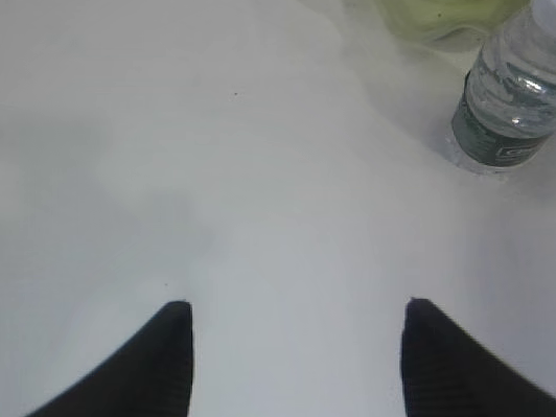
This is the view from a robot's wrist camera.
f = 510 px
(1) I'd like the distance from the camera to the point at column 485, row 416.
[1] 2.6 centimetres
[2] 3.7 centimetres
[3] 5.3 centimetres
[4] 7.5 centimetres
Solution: 4
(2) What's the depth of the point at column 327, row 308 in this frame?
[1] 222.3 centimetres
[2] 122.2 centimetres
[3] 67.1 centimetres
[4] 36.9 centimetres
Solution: 4
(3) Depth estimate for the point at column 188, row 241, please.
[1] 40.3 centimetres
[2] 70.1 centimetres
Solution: 1
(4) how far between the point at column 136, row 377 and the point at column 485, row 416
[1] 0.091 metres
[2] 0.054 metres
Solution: 2
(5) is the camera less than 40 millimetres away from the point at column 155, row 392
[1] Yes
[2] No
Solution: 2
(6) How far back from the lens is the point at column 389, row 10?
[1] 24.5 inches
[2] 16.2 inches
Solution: 2
